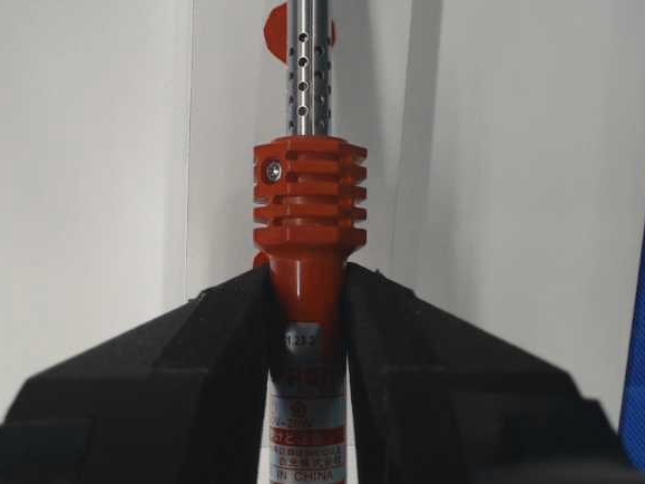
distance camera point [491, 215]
0.214 m
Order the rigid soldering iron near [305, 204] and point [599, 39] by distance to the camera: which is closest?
The rigid soldering iron near [305, 204]
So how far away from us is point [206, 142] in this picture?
0.189 m
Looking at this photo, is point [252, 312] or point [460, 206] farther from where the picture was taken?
Point [460, 206]
